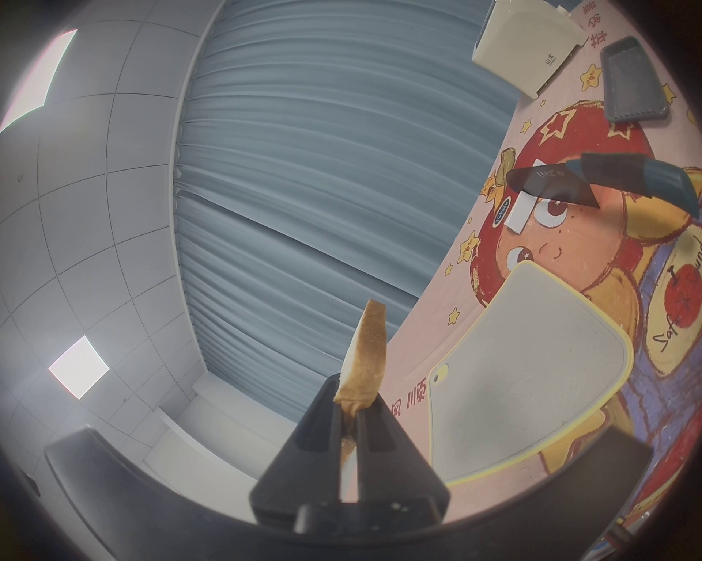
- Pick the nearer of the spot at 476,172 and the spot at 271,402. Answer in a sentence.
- The spot at 476,172 is closer to the camera.
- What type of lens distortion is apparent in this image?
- Fisheye (wide-angle) distortion
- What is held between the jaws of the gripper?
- A piece of what looks like bread
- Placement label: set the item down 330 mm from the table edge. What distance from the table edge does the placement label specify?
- 330 mm
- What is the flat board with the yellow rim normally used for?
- It is normally used as a surface for cutting food.
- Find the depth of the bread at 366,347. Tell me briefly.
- 7.6 centimetres, roughly.
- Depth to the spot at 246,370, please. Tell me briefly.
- Somewhere near 221.0 centimetres.
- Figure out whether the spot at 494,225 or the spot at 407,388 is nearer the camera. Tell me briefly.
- Closer: the spot at 494,225
